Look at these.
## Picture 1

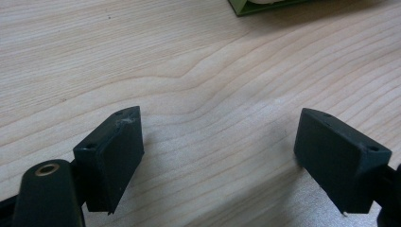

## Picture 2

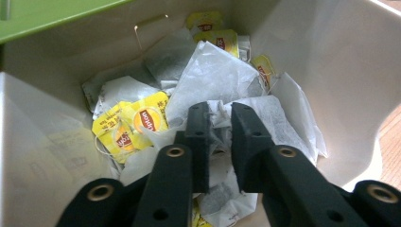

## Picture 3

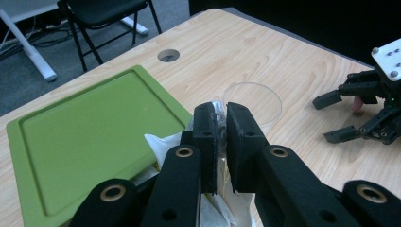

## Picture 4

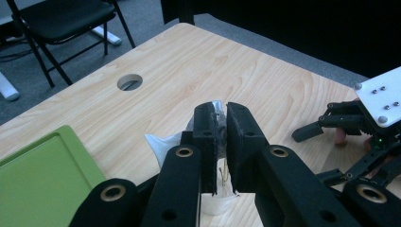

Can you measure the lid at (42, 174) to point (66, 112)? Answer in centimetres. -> Close to 24.3 centimeters.
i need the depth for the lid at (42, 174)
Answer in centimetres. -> That's 15.2 centimeters.
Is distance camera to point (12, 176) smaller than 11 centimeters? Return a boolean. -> false
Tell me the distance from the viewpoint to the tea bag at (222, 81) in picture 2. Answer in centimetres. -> It's about 11.1 centimeters away.
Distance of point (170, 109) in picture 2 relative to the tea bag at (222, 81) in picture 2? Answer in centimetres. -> Just about 3.3 centimeters.
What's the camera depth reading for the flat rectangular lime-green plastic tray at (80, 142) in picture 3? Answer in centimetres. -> It's about 17.5 centimeters away.
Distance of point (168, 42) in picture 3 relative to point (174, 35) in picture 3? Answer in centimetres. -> The distance is about 3.5 centimeters.
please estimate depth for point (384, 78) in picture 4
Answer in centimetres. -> Depth: 20.3 centimeters.
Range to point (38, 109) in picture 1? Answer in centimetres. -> Point (38, 109) in picture 1 sits about 11.3 centimeters away.
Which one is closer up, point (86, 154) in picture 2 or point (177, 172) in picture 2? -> The nearer one is point (177, 172) in picture 2.
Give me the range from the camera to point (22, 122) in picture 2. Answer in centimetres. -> I'd estimate 6.8 centimeters.
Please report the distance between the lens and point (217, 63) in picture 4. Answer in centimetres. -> Somewhere near 43.8 centimeters.
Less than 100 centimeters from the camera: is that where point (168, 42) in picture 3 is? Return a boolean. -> true
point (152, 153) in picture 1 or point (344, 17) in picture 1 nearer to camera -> Should be point (152, 153) in picture 1.
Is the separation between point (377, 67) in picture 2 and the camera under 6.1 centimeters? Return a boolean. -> false
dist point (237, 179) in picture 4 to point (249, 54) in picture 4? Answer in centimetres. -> ~41.7 centimeters
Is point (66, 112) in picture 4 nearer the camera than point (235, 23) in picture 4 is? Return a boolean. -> true
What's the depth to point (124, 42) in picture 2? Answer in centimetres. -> It's roughly 13.8 centimeters from the lens.
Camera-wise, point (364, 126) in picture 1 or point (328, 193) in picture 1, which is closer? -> Point (328, 193) in picture 1 is the nearer one.
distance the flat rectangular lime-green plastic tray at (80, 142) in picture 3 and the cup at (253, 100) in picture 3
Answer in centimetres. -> Roughly 20.3 centimeters in a straight line.
